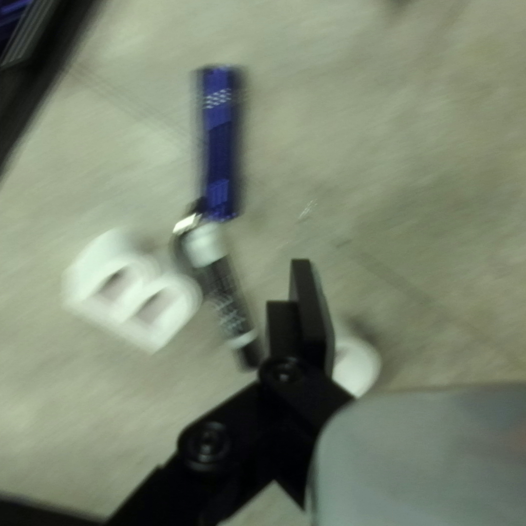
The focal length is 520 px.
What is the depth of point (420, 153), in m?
0.36
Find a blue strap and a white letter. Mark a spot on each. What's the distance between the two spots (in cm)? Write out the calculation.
Blue strap: at (220, 151), depth ≈ 29.6 cm
White letter: at (134, 295), depth ≈ 30.5 cm
Gap across the image ≈ 9.7 cm
Depth gap = 30.5 - 29.6 = 0.9 cm
Straight-line distance = sqrt(gap across the image^2 + depth gap^2) = sqrt(9.7^2 + 0.9^2) = 9.7 cm
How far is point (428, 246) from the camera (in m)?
0.40
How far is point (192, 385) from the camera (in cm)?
39.7
